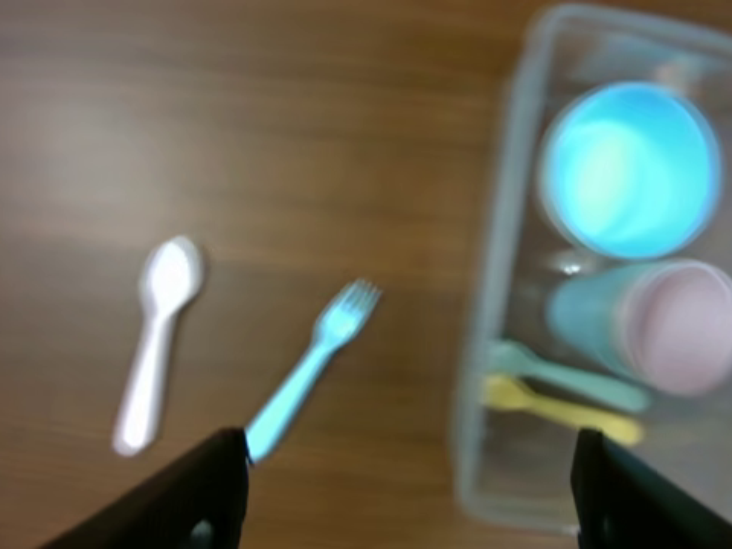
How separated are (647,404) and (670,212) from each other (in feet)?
0.523

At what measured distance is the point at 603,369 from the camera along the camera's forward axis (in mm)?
385

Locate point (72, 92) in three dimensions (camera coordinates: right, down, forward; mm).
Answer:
(-211, -132, 378)

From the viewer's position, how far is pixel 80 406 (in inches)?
15.04

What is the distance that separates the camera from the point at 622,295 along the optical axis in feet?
0.899

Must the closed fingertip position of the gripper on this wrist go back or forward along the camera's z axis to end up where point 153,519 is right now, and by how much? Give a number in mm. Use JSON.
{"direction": "back", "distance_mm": 30}

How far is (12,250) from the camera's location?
380 millimetres

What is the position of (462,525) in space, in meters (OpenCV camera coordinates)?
(0.078, 0.200, 0.387)

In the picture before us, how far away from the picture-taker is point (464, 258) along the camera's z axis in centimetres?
38.4

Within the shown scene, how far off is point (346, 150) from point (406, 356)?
0.540 feet

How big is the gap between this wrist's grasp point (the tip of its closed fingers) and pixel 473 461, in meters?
0.323

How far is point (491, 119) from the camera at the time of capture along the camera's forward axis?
0.382 metres

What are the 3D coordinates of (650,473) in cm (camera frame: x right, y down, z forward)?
(4.2, 3.0, 6.9)

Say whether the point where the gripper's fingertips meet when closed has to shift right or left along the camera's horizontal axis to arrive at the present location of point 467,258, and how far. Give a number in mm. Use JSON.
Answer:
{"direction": "right", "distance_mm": 72}

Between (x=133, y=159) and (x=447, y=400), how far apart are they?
297 millimetres

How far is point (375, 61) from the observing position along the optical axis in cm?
38.1

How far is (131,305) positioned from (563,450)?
1.157ft

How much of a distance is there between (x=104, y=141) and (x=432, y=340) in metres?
0.284

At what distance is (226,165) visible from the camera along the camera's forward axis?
1.249 ft

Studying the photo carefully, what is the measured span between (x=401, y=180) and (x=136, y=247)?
7.98 inches

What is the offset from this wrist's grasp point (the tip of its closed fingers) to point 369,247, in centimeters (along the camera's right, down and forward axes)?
(-0.5, -5.4, 28.8)

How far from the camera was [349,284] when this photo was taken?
383mm
